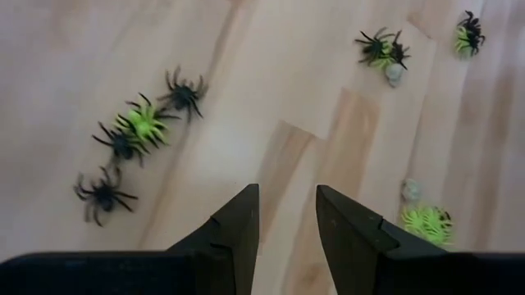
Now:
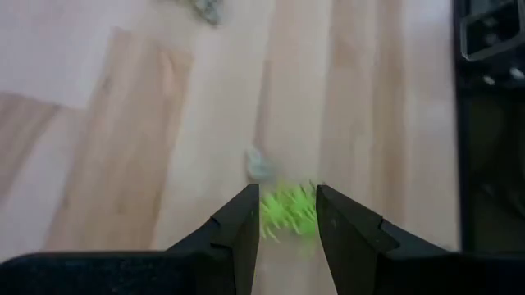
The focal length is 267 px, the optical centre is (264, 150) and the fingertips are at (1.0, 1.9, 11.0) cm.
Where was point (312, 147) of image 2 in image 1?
[440, 183]
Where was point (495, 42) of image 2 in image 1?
out of view
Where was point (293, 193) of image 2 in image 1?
[428, 214]
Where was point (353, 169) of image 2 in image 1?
[463, 203]
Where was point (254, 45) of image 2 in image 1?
[415, 104]
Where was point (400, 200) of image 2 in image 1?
[490, 231]
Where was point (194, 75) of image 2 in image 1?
[380, 123]
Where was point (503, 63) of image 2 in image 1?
out of view
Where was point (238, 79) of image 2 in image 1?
[403, 128]
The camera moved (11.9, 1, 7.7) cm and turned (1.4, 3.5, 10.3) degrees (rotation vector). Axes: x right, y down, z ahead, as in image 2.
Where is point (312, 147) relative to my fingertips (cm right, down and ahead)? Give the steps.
In image 1: (440, 183)
Lens distortion: small
Without the rotation = (440, 183) rotated by (-1.4, -3.5, -10.3) degrees = (421, 159)
Parallax in x = 421 − 312 = 109 px
Pixels from centre = 421 − 264 = 157 px
Depth = (focal length × move right − pixels from centre × move ahead) ÷ parallax = (267 × 11.9 − 157 × 7.7) ÷ 109 = (3177.3 − 1208.9) ÷ 109 = 1968.4 ÷ 109 = 18.1 cm
Right of the camera = (x − centre x) × depth ÷ focal length = (312 − 264) × 18.1 ÷ 267 = 3.3 cm
Down from the camera = (y − centre y) × depth ÷ focal length = (147 − 150) × 18.1 ÷ 267 = -0.2 cm
Offset = (right, down, depth) − fingertips = (3.3, -0.2, 18.1) − (1.0, 1.9, 11.0) = (2.3, -2.1, 7.1) cm
If I closed now, would that point be between the fingertips? no
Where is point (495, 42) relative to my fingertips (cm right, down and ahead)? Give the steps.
In image 1: out of view, so can't triangulate
Depth ≈ 22.2 cm
Right of the camera ≈ 19.4 cm
Down from the camera ≈ -9.1 cm
Offset = (right, down, depth) − fingertips = (19.4, -9.1, 22.2) − (1.0, 1.9, 11.0) = (18.4, -11.0, 11.2) cm
If I closed now, would that point be between the fingertips? no
